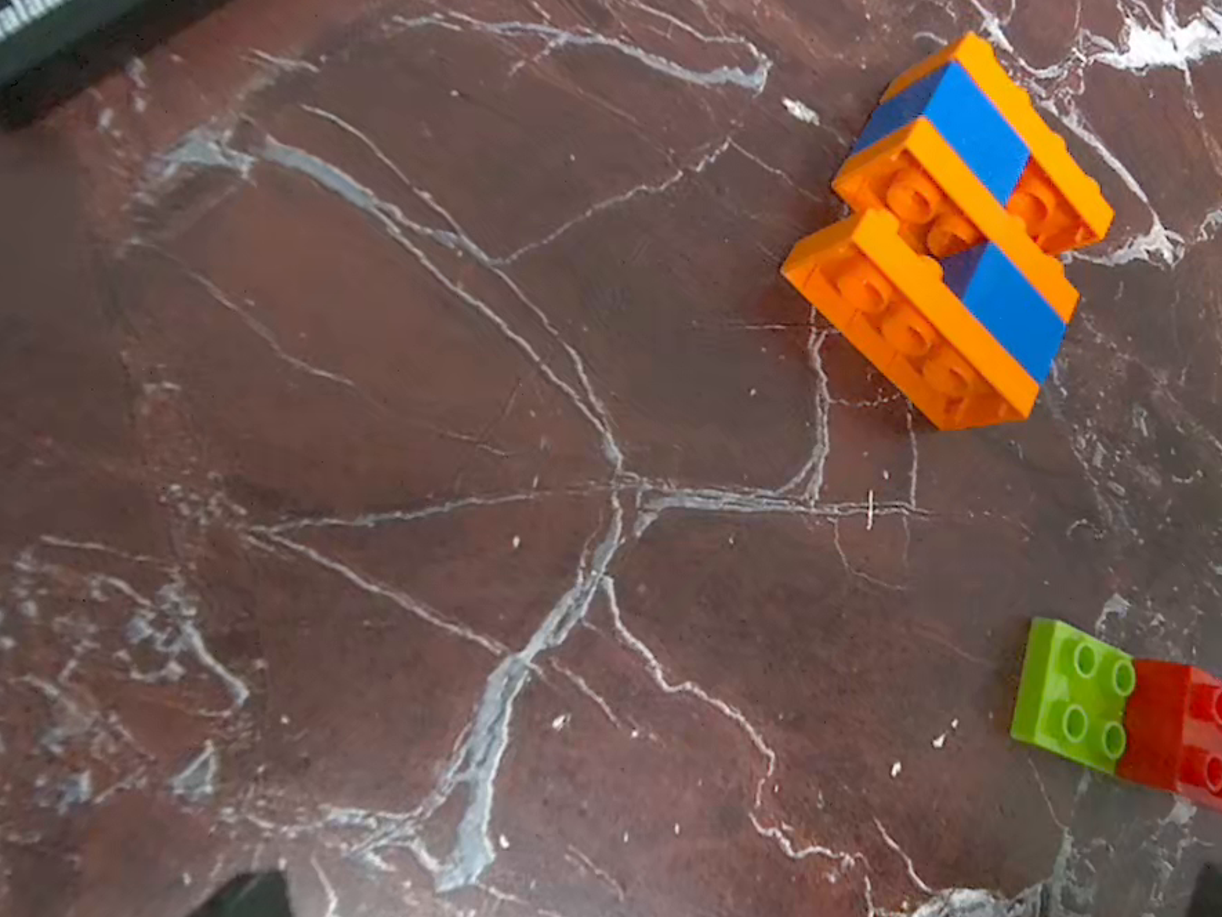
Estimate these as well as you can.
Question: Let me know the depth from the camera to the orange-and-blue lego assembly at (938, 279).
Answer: I'd estimate 21.9 cm.

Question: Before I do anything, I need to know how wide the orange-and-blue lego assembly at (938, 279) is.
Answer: I'd put it at 7.5 cm.

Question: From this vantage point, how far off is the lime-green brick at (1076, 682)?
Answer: 25.6 cm, roughly.

